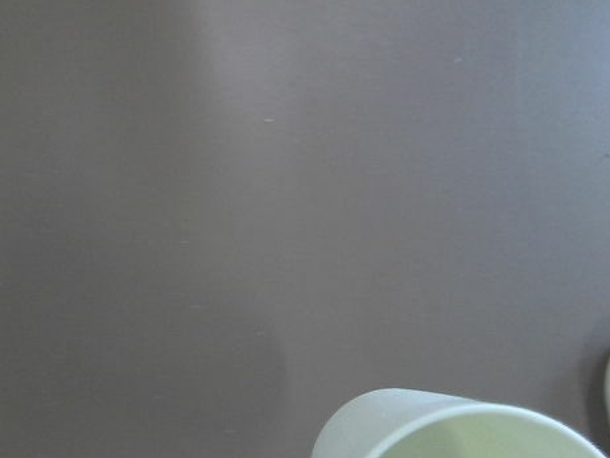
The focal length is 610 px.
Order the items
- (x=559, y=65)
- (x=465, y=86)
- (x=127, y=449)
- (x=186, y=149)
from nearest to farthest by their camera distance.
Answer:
(x=127, y=449) → (x=186, y=149) → (x=465, y=86) → (x=559, y=65)

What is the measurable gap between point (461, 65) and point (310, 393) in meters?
0.193

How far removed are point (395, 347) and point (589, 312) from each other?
0.374 feet

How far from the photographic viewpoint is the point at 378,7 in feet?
1.077

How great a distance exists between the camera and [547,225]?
13.09 inches

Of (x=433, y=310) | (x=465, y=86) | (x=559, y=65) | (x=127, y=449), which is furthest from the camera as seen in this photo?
(x=559, y=65)

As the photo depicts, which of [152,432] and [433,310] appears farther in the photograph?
[433,310]

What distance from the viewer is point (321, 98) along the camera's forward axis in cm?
30.5

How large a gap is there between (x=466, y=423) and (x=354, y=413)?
0.129ft

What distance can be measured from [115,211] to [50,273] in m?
0.037

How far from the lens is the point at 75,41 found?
0.271 metres

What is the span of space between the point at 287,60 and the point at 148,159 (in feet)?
0.286

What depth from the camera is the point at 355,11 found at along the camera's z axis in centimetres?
32.3

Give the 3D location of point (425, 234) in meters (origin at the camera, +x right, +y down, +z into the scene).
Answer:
(0.060, 0.003, 0.308)

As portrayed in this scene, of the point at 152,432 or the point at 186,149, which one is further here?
the point at 186,149

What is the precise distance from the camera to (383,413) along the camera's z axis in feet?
0.686

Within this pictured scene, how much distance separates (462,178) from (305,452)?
15.7cm

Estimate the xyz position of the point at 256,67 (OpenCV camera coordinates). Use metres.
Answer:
(-0.024, -0.079, 0.297)

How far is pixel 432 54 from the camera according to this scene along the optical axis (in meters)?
0.333

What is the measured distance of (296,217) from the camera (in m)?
0.287

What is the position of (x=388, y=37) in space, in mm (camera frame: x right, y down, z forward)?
(44, -102, 326)

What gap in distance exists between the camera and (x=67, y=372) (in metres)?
0.241

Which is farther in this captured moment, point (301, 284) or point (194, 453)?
point (301, 284)
